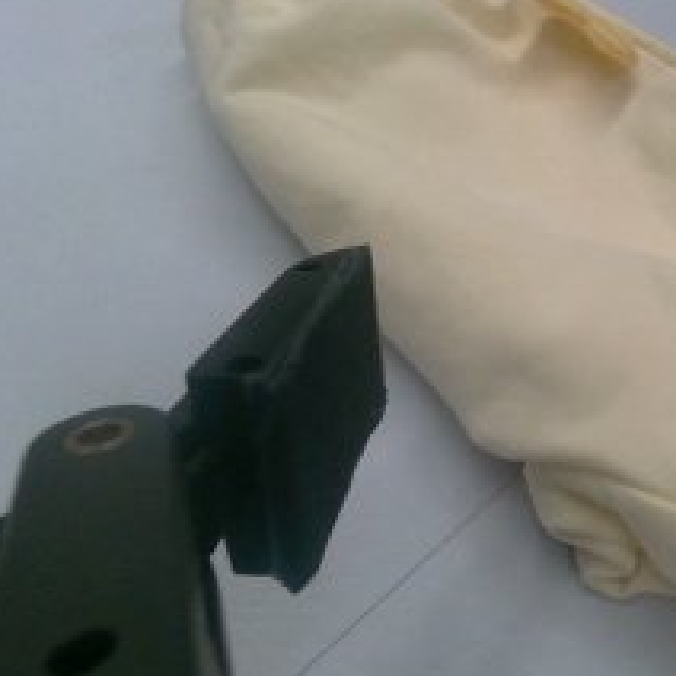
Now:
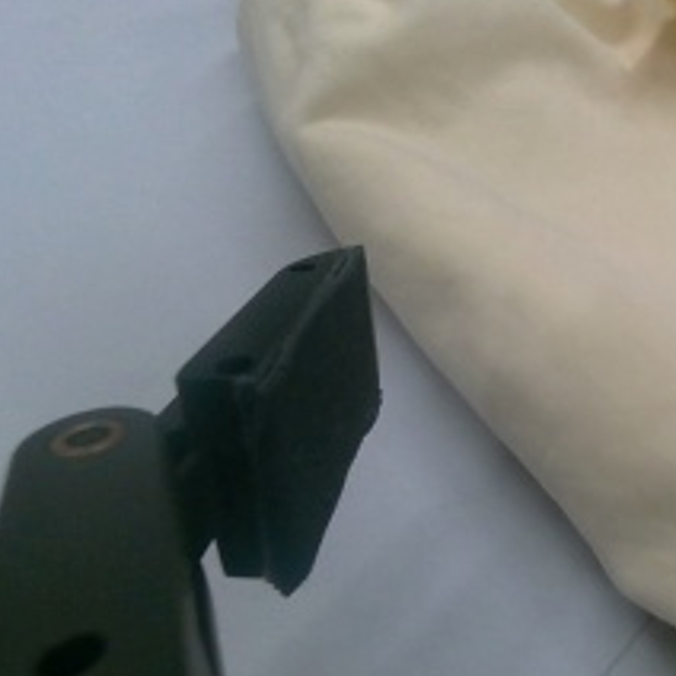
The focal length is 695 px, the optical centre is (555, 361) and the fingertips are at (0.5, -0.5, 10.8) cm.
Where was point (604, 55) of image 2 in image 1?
[488, 48]
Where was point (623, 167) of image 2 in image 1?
[502, 133]
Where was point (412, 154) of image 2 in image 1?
[318, 119]
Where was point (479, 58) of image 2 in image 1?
[375, 45]
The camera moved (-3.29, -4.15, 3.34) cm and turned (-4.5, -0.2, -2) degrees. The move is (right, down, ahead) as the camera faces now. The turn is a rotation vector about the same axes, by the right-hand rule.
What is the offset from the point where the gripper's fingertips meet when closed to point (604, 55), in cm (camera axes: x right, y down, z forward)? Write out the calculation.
Match in image 1: (488, 48)
Lens distortion: small
With the camera's turn undone = (488, 48) rotated by (4.5, 0.2, 2) degrees = (500, -22)
Shift in x = 500 - 604 = -104 px
Pixels from centre = 500 - 555 = -55 px
Depth = (focal length · move right - pixels from centre · move ahead) / shift = (695 · (-3.29) - (-55) · 3.34) / (-104) = (-2286.55 - (-183.7)) / (-104) = -2102.85 / (-104) = 20.2 cm
Right of the camera = (x - centre x) · depth / focal length = (604 - 555) · 20.2 / 695 = 1.4 cm
Down from the camera = (y - centre y) · depth / focal length = (55 - 361) · 20.2 / 695 = -8.9 cm
From the fingertips = (right, down, depth) - fingertips = (1.4, -8.9, 20.2) - (0.5, -0.5, 10.8) = (0.9, -8.4, 9.4) cm
Between the fingers? no
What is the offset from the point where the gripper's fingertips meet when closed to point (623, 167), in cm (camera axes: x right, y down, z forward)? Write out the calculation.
Match in image 1: (502, 133)
Lens distortion: small
With the camera's turn undone = (502, 133) rotated by (4.5, 0.2, 2) degrees = (512, 69)
Shift in x = 512 - 623 = -111 px
Pixels from centre = 512 - 555 = -43 px
Depth = (focal length · move right - pixels from centre · move ahead) / shift = (695 · (-3.29) - (-43) · 3.34) / (-111) = (-2286.55 - (-143.62)) / (-111) = -2142.93 / (-111) = 19.3 cm
Right of the camera = (x - centre x) · depth / focal length = (623 - 555) · 19.3 / 695 = 1.9 cm
Down from the camera = (y - centre y) · depth / focal length = (167 - 361) · 19.3 / 695 = -5.4 cm
From the fingertips = (right, down, depth) - fingertips = (1.9, -5.4, 19.3) - (0.5, -0.5, 10.8) = (1.4, -4.9, 8.5) cm
Between the fingers? no
